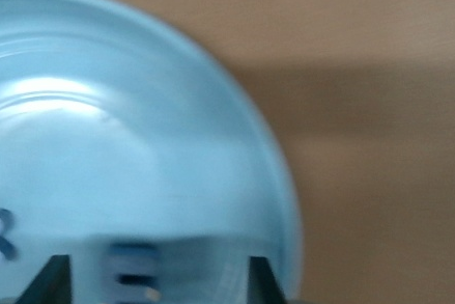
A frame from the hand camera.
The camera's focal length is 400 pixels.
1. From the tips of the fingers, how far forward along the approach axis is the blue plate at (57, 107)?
Approximately 1.1 centimeters.
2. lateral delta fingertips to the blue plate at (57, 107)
Left by 4.3 centimeters.
